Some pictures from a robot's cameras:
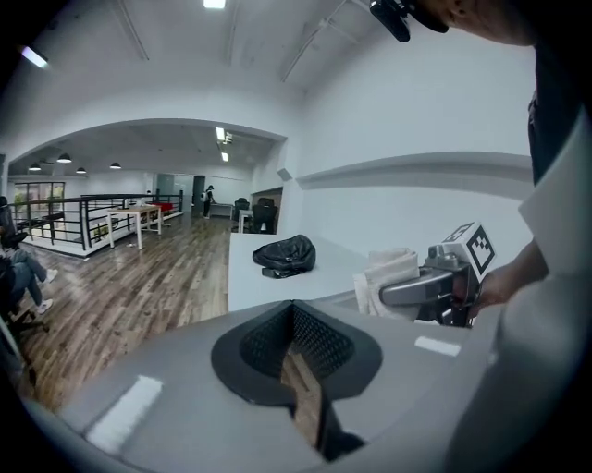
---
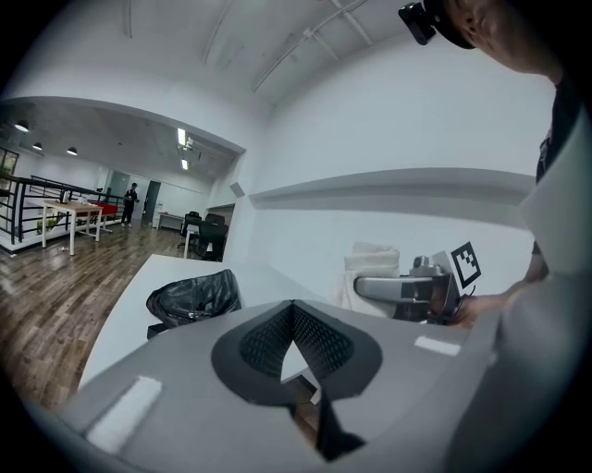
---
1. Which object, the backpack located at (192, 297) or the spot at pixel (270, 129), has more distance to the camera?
the spot at pixel (270, 129)
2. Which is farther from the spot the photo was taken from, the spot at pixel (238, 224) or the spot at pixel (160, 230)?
the spot at pixel (160, 230)
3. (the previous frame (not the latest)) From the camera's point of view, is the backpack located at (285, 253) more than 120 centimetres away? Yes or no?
no
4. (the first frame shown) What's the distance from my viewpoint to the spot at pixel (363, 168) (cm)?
about 105.8 centimetres
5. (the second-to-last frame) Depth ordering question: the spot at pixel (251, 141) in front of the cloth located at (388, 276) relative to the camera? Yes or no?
no
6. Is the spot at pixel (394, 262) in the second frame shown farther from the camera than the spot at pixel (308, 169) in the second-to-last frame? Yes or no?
no
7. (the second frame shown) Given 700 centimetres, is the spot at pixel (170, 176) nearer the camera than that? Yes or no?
yes
